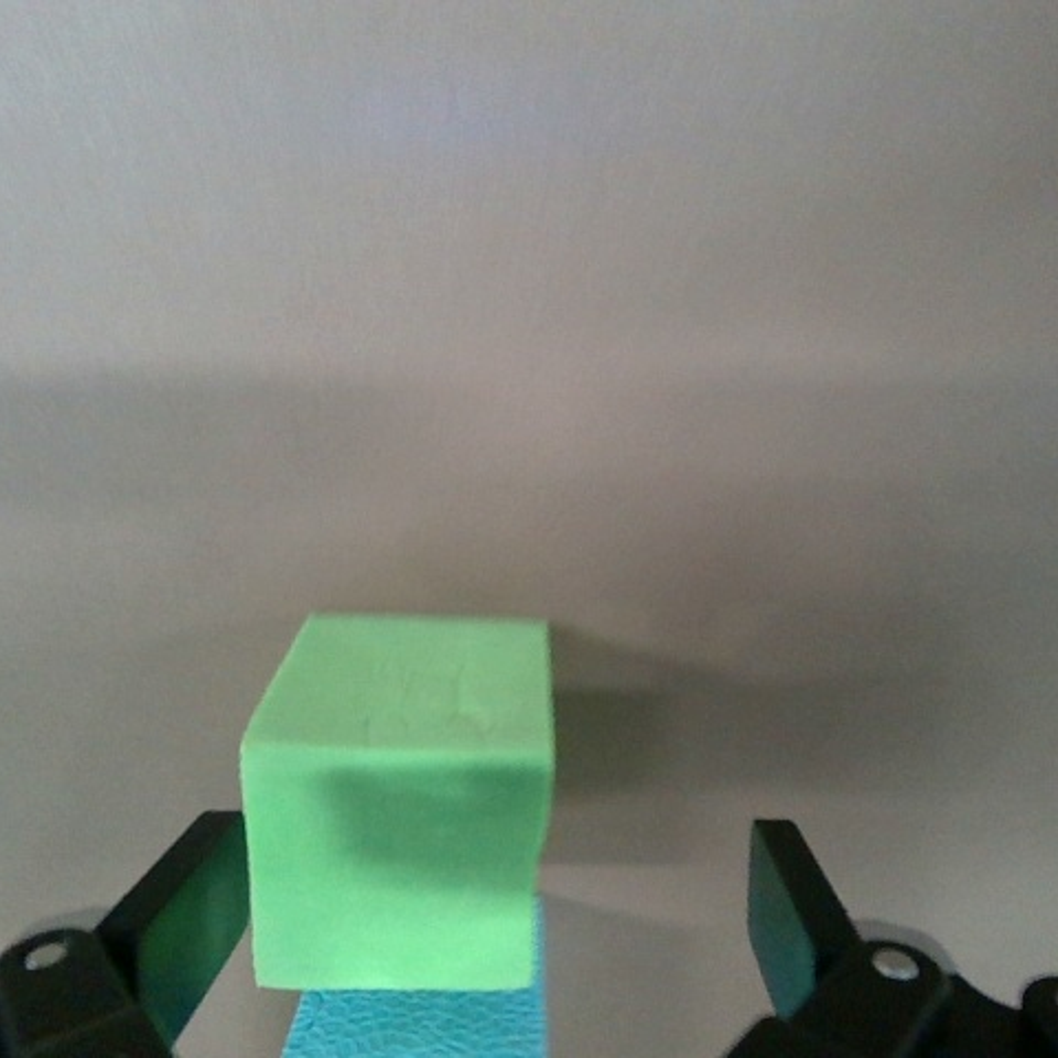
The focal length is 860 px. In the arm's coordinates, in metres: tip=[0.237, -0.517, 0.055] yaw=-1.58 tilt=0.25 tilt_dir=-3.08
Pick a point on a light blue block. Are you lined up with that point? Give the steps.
Light blue block: pixel (353, 1023)
Spot straight below the gripper: (499, 861)
Error right in the image ≈ -0.035 m
Error up in the image ≈ -0.050 m
Image right, in the arm's axes = (cos(yaw), sin(yaw)) = (cos(-1.58), sin(-1.58)) = (-0.009, -1.000)
Image up, in the arm's axes = (-sin(yaw), cos(yaw)) = (1.000, -0.009)
Move = error right × image right + error up × image up = -0.035 × (-0.009, -1.000) + (-0.050) × (1.000, -0.009) = (-0.050, 0.035) m
Goal = tip + move = (0.237, -0.517) + (-0.050, 0.035) = (0.187, -0.482) m
Length of the move = √((-0.050)² + 0.035²) = 0.061 m
Lined up (within 0.02 m)? 0.061 ≥ 0.02, so no
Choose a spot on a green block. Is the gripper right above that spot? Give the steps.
Green block: pixel (397, 743)
Spot straight below the gripper: (499, 861)
Error right in the image ≈ -0.016 m
Error up in the image ≈ 0.031 m
Image right, in the arm's axes = (cos(yaw), sin(yaw)) = (cos(-1.58), sin(-1.58)) = (-0.009, -1.000)
Image up, in the arm's axes = (-sin(yaw), cos(yaw)) = (1.000, -0.009)
Move = error right × image right + error up × image up = -0.016 × (-0.009, -1.000) + 0.031 × (1.000, -0.009) = (0.031, 0.016) m
Goal = tip + move = (0.237, -0.517) + (0.031, 0.016) = (0.268, -0.501) m
Length of the move = √(0.031² + 0.016²) = 0.035 m
Lined up (within 0.02 m)? 0.035 ≥ 0.02, so no
